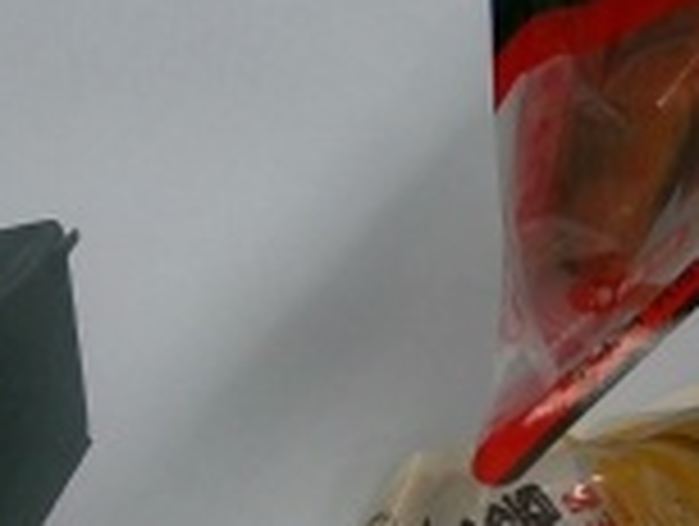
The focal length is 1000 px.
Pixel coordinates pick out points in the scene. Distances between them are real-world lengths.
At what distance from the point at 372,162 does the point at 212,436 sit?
0.425 feet

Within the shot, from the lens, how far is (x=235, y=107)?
365mm

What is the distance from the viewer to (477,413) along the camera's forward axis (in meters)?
0.272

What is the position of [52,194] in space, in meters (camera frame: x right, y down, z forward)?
(-0.093, -0.021, 0.319)

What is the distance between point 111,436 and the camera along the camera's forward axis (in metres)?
0.254

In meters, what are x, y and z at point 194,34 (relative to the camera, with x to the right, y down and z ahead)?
(-0.060, -0.089, 0.397)

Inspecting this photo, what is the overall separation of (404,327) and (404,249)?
34 millimetres

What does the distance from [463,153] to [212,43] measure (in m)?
0.111

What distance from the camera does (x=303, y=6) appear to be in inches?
16.64

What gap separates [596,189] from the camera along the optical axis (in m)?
0.156

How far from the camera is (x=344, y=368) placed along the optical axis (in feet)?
0.914

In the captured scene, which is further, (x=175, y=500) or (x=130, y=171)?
(x=130, y=171)

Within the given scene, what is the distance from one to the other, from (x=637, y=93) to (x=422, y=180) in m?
0.195

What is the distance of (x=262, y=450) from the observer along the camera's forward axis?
0.839 feet

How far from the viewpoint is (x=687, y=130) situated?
0.164 m

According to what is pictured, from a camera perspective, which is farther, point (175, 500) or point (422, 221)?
point (422, 221)

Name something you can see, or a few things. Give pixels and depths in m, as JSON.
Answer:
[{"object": "packet", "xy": [646, 61], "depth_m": 0.150}]
